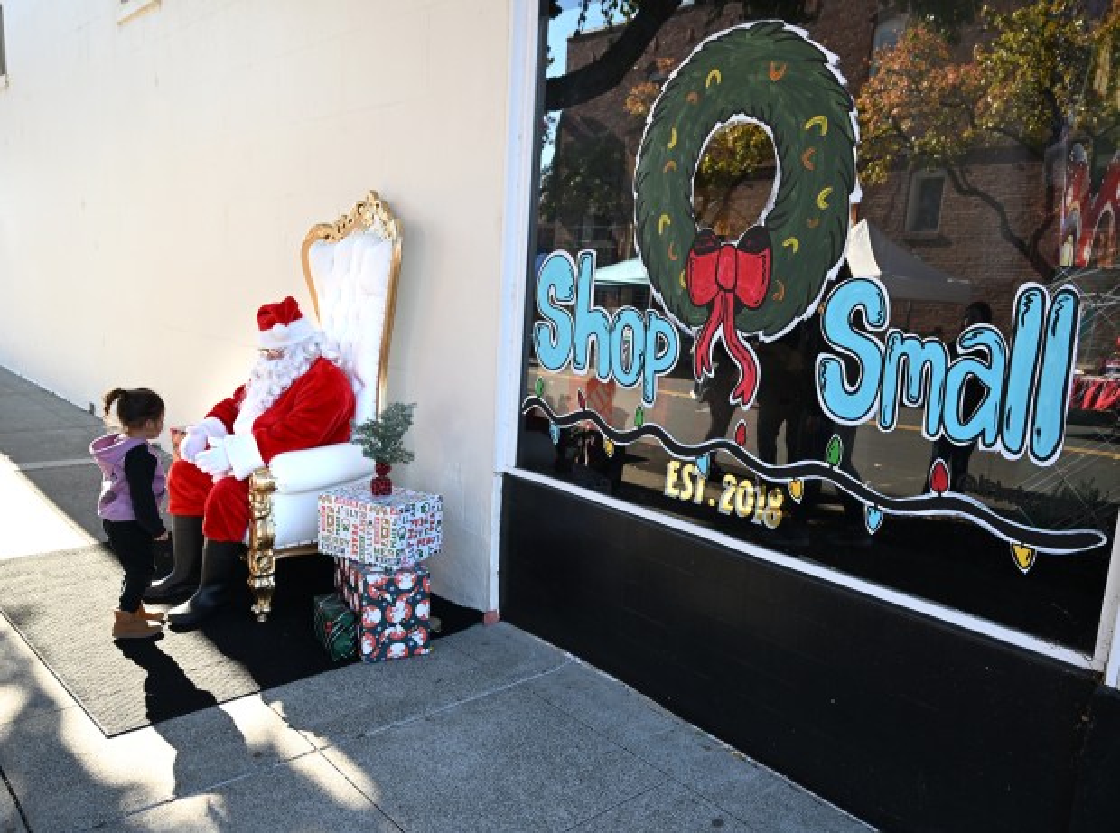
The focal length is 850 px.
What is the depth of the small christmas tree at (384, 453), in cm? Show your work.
Edge pixels: (390, 403), (387, 496)
Real size ≈ 38.7 cm
Apparent size = √((390 − 387)² + (496 − 403)²) = 93 px
Distance from the camera = focal length × real size / apparent size = 850 × 38.7 / 93 = 353.7 cm
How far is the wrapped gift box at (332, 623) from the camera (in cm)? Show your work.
Edge pixels: (330, 593), (340, 662)
Real size ≈ 28.1 cm
Apparent size = √((340 − 330)² + (662 − 593)²) = 70 px
Distance from the camera = focal length × real size / apparent size = 850 × 28.1 / 70 = 341.2 cm
